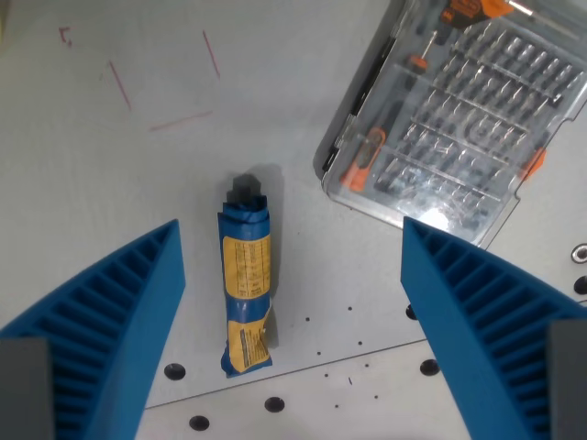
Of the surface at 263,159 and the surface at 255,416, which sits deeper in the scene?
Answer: the surface at 255,416
